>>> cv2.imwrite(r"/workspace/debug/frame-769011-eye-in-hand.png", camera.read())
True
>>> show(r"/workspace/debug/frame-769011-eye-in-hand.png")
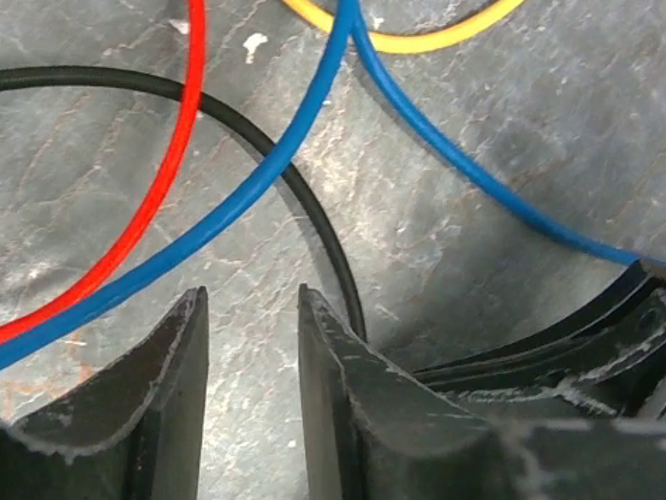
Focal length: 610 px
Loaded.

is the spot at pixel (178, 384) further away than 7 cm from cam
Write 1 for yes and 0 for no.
1
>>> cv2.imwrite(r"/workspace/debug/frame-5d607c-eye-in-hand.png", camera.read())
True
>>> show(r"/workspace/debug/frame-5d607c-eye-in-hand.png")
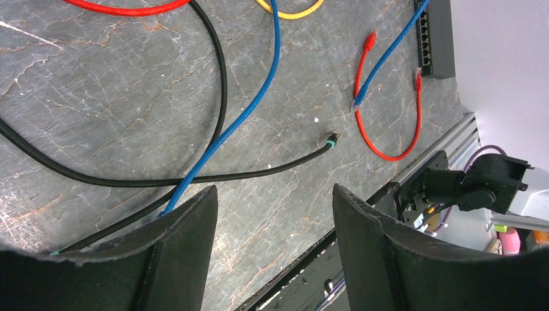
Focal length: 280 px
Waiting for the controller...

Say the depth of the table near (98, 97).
23 cm
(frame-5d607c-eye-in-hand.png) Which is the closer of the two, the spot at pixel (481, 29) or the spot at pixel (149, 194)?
the spot at pixel (149, 194)
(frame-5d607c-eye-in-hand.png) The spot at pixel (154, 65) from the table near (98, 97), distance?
6 cm
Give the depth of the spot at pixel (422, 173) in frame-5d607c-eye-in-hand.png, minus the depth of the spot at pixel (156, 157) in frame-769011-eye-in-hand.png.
32 cm
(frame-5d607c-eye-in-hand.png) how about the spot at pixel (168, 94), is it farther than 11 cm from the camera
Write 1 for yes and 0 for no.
1
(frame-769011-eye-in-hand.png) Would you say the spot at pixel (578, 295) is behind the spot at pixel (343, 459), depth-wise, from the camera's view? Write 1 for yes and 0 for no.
1
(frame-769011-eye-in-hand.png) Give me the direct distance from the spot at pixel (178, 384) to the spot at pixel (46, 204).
14 cm
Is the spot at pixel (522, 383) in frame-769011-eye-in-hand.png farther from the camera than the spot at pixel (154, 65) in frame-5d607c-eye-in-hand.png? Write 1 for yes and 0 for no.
0
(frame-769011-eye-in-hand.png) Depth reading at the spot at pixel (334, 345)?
10 cm
